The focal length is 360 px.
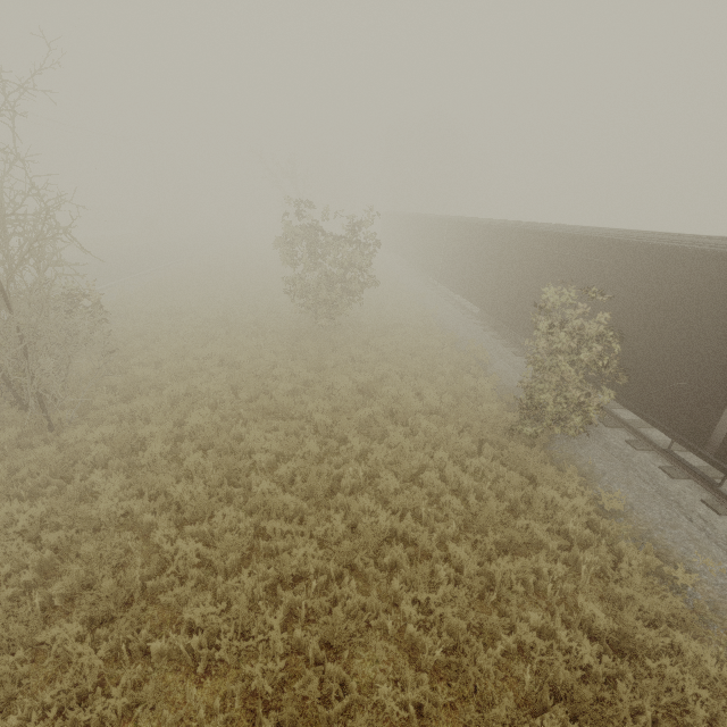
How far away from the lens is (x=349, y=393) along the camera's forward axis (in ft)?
36.0

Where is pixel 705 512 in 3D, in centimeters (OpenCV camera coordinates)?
(679, 296, 721)

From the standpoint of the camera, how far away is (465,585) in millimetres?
6113

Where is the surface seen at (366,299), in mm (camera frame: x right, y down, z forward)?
(176, -3975, 22516)

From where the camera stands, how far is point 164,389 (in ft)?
36.5

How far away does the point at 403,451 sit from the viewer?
8773 mm

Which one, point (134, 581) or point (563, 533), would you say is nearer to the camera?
point (134, 581)

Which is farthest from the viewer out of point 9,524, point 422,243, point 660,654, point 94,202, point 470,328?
point 94,202

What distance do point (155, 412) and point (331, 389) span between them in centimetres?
505

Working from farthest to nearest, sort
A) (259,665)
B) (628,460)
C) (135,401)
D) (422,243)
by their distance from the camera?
(422,243) → (135,401) → (628,460) → (259,665)

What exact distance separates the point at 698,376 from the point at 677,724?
18.4ft

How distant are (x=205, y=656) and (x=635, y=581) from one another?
21.8 ft

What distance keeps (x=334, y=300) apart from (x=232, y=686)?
1224 centimetres

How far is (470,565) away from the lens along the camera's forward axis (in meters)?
6.04

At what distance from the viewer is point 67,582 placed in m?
5.23

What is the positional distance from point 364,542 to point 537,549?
3.34 m

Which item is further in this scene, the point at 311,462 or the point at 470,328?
the point at 470,328

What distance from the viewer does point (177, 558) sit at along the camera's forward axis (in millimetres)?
5594

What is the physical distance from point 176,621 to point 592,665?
18.8 ft

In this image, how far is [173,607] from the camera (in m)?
5.42

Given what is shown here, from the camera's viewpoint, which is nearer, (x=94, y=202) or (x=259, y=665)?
(x=259, y=665)
